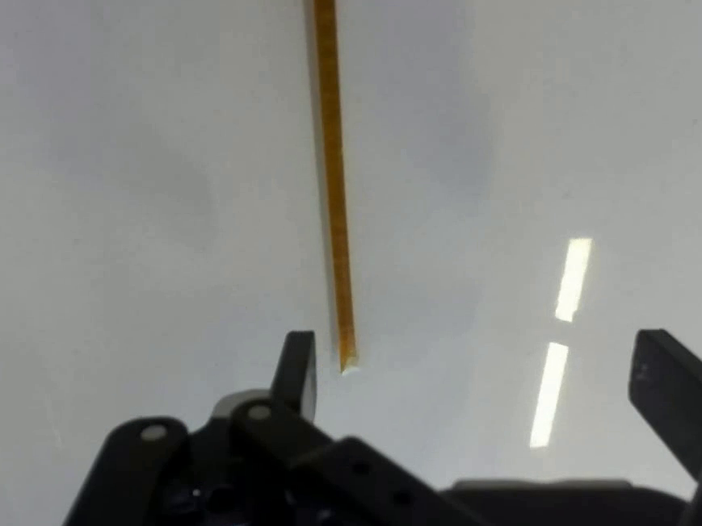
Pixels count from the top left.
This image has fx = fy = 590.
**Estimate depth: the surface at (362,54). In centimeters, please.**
It's 16.2 cm away.

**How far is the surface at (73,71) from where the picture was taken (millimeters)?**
156 mm from the camera.

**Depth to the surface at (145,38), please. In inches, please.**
I'd estimate 6.1 in.

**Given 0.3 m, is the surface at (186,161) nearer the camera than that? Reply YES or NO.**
YES.

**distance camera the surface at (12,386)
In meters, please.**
0.199 m or so.

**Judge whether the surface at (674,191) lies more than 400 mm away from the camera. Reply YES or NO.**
NO.

